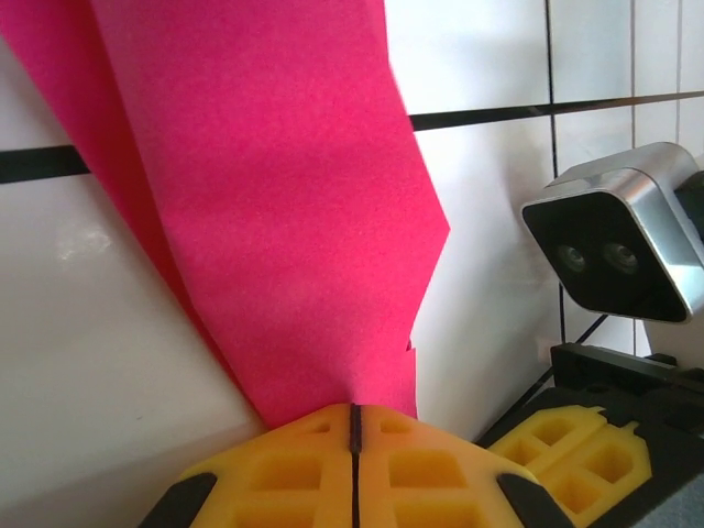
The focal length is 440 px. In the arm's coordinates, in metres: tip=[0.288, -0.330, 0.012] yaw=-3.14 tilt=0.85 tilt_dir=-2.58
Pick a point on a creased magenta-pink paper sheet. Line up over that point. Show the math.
Creased magenta-pink paper sheet: at (294, 206)
Going straight down, the gripper lands at: (342, 419)
Gap right in the image ≈ -0.019 m
Gap up in the image ≈ 0.046 m
Image right, in the arm's axes = (cos(yaw), sin(yaw)) = (cos(-3.14), sin(-3.14)) = (-1.000, -0.002)
Image up, in the arm's axes = (-sin(yaw), cos(yaw)) = (0.002, -1.000)
Move = gap right × image right + gap up × image up = -0.019 × (-1.000, -0.002) + 0.046 × (0.002, -1.000) = (0.019, -0.046) m
New position = tip + move = (0.288, -0.330) + (0.019, -0.046) = (0.307, -0.376) m
Length of the move = √(0.019² + (-0.046)²) = 0.050 m
Lined up already (within 0.02 m)? 0.050 ≥ 0.02, so no
